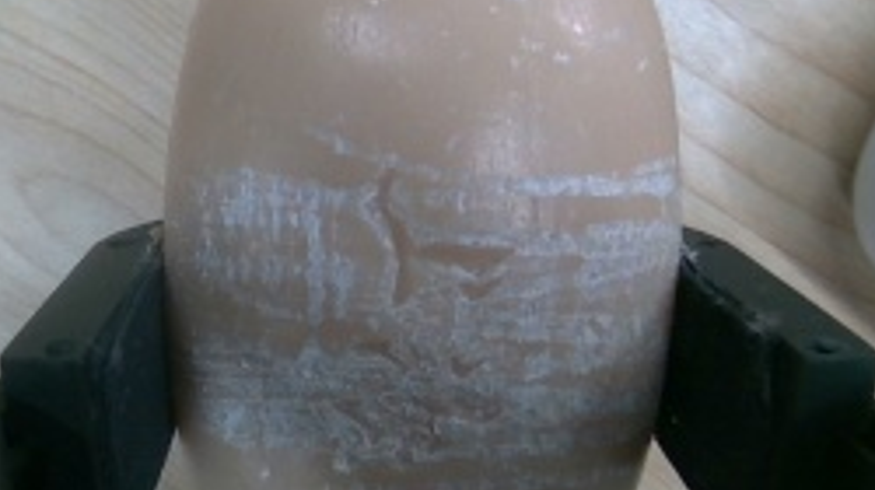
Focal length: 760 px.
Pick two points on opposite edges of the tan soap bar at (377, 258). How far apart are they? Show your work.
Real size ≈ 5.4 cm
Opposite edges: (166, 258), (677, 258)
Apparent size = 677 - 166 = 511 px
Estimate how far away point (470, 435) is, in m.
0.076
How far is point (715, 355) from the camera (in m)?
0.079
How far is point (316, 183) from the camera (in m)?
0.069
